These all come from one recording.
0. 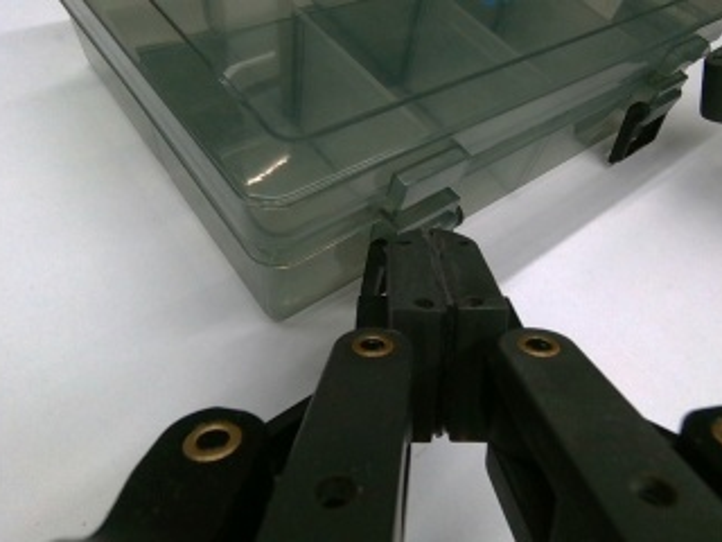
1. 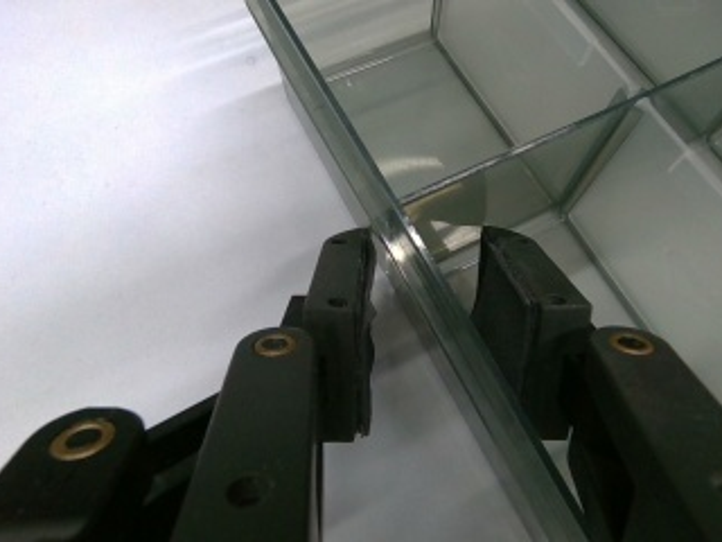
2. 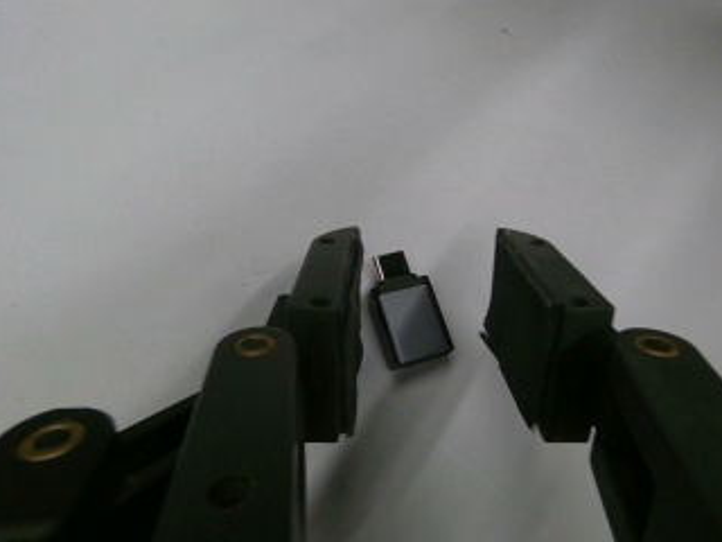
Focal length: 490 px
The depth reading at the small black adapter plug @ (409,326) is 10.9 centimetres.
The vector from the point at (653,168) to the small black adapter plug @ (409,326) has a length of 9.9 centimetres.
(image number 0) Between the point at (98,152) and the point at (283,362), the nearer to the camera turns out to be the point at (283,362).
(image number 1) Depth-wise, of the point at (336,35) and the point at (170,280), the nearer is the point at (170,280).
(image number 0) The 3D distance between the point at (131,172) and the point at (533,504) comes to 14.3 centimetres.
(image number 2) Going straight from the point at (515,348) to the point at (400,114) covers 8.4 centimetres.
